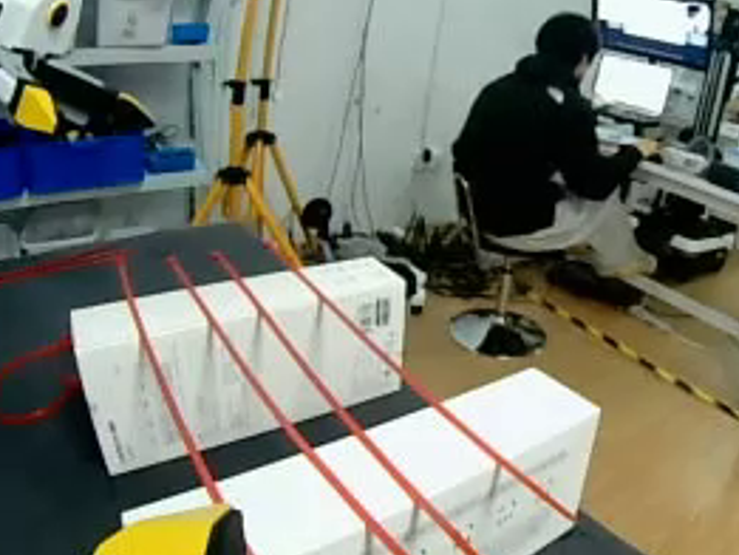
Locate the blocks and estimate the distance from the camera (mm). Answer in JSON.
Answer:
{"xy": [386, 519], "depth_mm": 270}

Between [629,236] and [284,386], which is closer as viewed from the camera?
[284,386]

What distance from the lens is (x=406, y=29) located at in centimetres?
274.0

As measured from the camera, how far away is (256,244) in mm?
852

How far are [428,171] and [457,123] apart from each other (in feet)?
0.993

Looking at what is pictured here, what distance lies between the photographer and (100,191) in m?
1.886

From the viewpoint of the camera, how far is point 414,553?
290mm

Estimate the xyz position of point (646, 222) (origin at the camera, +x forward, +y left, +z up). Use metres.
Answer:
(2.903, -1.456, 0.297)

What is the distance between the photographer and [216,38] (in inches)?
75.11

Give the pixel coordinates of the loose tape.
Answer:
(35, 378)

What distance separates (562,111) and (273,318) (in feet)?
5.019

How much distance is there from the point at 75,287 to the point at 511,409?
1.931ft

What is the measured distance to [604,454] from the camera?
1.588m

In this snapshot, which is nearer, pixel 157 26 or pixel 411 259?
pixel 157 26

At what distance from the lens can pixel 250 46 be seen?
6.116ft

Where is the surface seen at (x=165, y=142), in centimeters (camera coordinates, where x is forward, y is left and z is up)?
(212.3, 79.5, 47.5)

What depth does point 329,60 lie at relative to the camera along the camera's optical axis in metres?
2.613

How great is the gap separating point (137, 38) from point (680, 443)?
6.941 ft

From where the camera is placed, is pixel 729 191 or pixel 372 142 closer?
pixel 729 191
